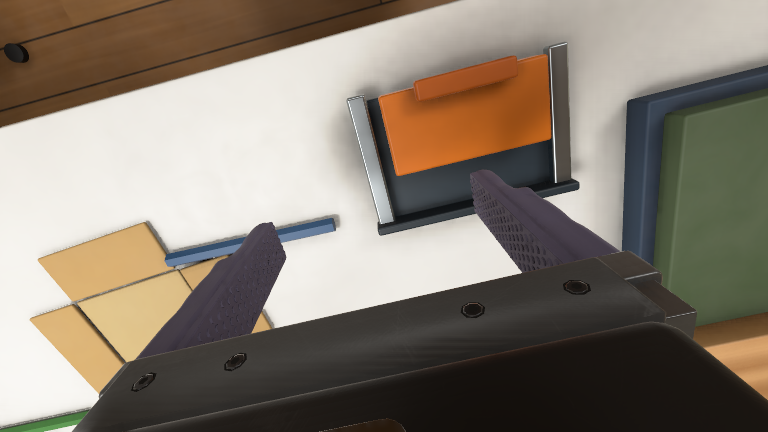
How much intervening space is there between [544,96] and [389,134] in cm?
9.8

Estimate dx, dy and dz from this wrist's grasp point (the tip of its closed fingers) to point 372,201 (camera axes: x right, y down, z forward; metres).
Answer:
(-0.004, -0.012, 0.081)

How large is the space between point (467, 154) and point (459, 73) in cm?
5.1

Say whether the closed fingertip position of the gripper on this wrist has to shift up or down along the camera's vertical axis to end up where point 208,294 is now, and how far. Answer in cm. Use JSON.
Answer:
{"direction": "down", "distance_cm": 2.8}

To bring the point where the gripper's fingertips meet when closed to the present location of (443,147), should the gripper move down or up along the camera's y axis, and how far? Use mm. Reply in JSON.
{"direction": "up", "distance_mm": 45}

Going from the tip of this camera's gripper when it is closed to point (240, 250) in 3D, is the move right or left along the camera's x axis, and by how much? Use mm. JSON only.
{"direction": "left", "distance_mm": 61}

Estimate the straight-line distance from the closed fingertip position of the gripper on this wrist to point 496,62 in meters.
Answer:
0.111

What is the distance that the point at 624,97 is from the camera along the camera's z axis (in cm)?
24.2

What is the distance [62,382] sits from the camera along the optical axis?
328 mm

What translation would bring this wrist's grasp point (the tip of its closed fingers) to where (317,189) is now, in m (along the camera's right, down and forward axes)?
(-0.047, -0.021, 0.075)

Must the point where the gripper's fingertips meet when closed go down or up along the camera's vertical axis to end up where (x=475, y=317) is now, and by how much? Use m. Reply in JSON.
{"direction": "down", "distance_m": 0.019}

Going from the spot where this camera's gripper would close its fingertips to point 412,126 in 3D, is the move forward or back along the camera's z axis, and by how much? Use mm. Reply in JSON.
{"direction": "forward", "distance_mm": 25}

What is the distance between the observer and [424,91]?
0.193 metres

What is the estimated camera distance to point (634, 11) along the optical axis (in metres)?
0.221

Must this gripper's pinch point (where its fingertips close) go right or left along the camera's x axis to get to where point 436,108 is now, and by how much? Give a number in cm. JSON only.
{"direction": "right", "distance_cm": 3.8}

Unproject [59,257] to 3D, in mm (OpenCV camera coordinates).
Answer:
(-264, 34, 271)

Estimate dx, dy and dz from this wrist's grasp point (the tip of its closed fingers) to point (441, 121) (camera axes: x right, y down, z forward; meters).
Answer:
(0.041, -0.060, 0.024)

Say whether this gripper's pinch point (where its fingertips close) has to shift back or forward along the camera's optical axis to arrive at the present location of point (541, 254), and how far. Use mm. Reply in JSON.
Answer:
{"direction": "back", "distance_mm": 81}

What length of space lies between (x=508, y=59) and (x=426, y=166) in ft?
0.253

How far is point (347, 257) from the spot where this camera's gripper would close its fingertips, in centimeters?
10.8
